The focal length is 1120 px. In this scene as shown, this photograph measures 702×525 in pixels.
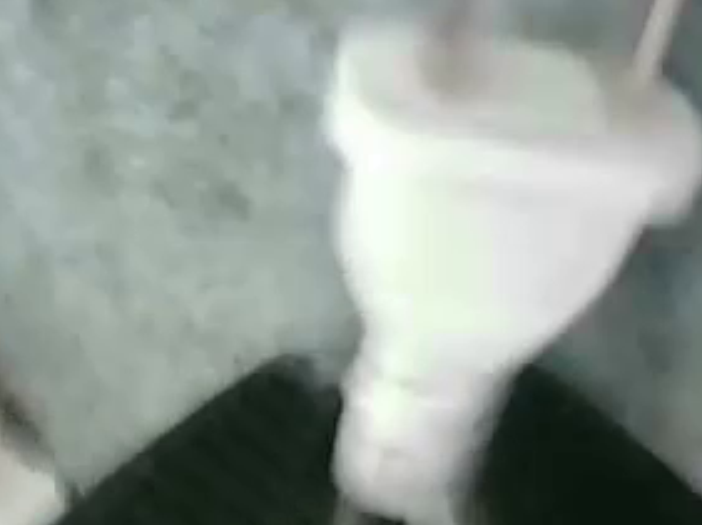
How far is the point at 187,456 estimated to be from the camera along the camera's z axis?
0.106 m

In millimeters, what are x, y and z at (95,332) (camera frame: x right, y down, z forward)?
(-40, 11, 188)

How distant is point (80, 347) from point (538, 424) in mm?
110

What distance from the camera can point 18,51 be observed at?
138mm

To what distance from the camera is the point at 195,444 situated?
107 millimetres

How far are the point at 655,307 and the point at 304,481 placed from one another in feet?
0.116

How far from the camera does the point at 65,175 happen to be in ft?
0.504

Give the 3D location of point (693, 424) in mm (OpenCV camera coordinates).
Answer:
(32, 15, 105)

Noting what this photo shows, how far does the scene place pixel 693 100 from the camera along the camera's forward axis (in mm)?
76

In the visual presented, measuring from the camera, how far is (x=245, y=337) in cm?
15.4

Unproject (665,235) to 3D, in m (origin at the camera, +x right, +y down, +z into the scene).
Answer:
(0.026, -0.002, 0.090)

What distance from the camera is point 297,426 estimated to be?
110mm

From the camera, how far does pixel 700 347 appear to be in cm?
9.7

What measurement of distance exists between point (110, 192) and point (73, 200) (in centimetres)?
1.1

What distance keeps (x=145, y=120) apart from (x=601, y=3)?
68 mm

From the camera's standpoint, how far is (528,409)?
0.107m

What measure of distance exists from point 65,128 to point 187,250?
0.070ft
